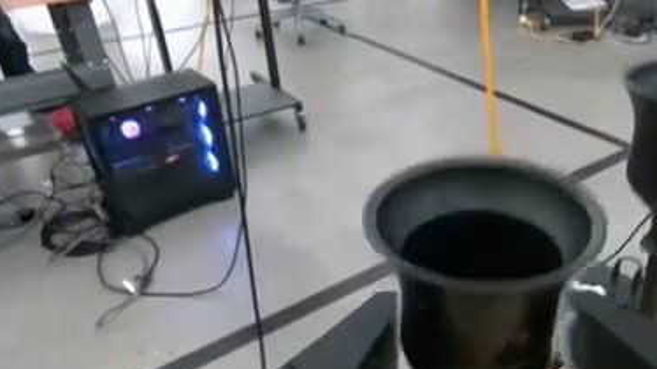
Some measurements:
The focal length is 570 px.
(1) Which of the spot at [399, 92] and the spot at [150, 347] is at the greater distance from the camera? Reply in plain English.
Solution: The spot at [399, 92] is further away.
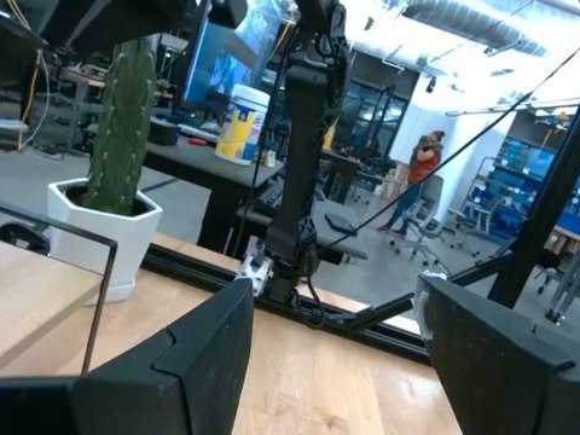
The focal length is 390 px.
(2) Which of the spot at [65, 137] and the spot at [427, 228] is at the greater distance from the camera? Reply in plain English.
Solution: The spot at [427, 228] is further away.
